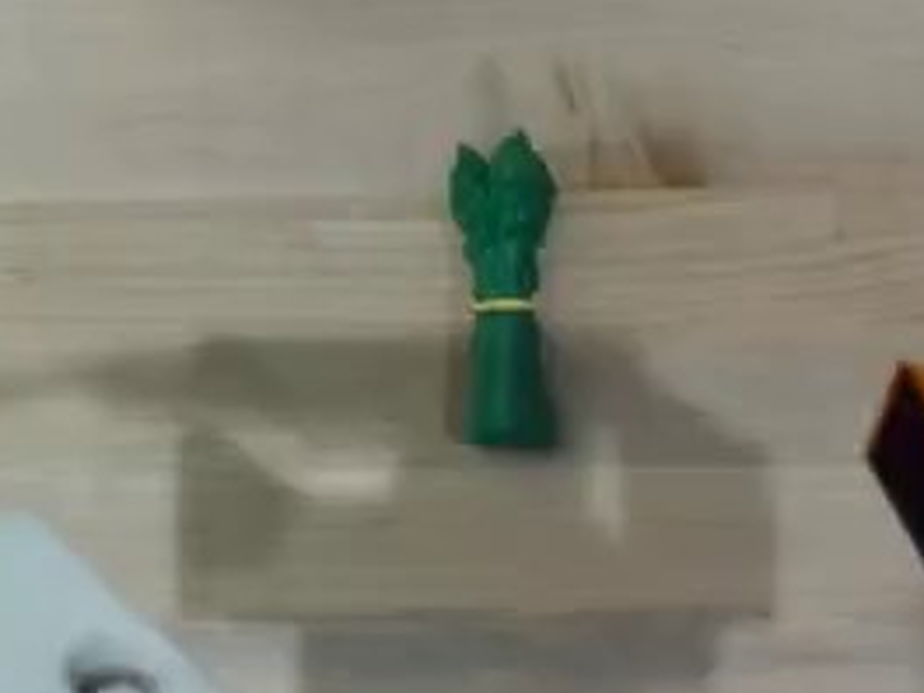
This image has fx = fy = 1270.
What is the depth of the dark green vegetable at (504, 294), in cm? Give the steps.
Actual span ≈ 9.7 cm
Edges: (500, 138), (509, 450)
Apparent span = √((509 - 500)² + (450 - 138)²) = 312 px
Distance = focal length × actual span / apparent span = 1270 × 9.7 / 312 = 39.5 cm
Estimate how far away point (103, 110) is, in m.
0.429
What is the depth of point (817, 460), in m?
0.412
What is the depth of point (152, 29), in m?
0.431
